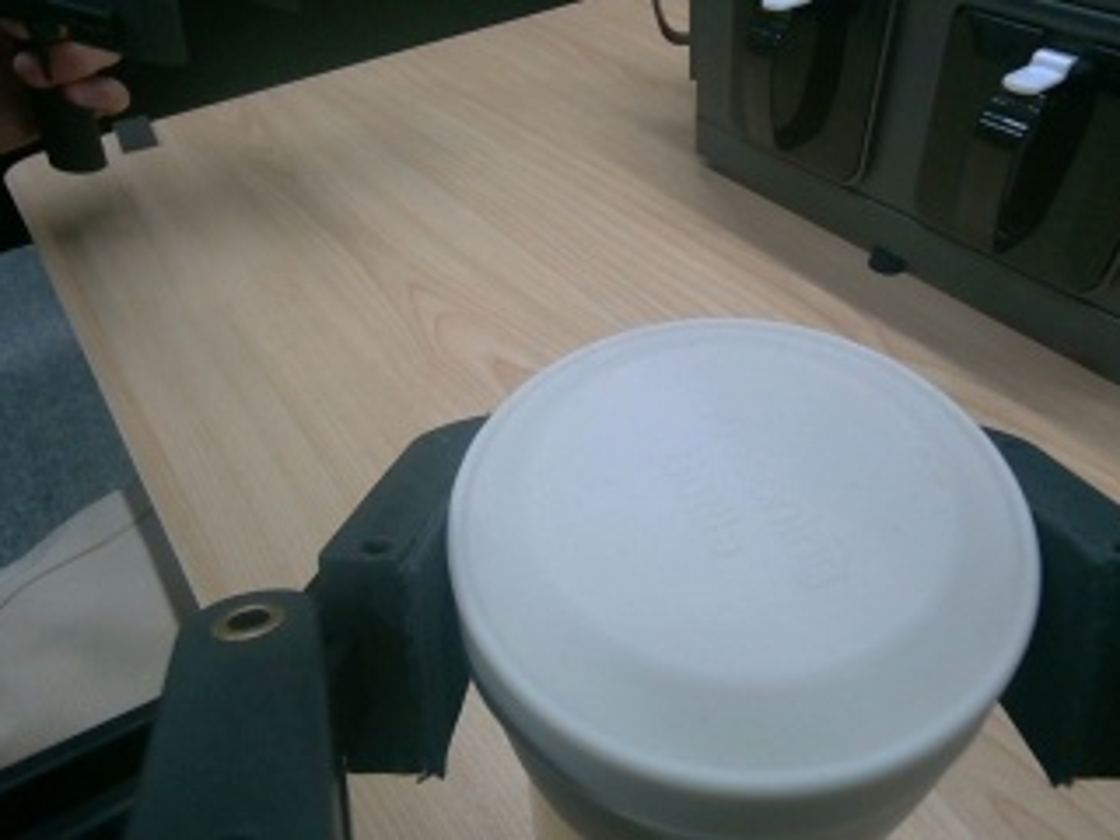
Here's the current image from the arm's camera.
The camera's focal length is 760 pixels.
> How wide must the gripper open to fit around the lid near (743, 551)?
57 mm
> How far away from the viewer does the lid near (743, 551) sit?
74 mm
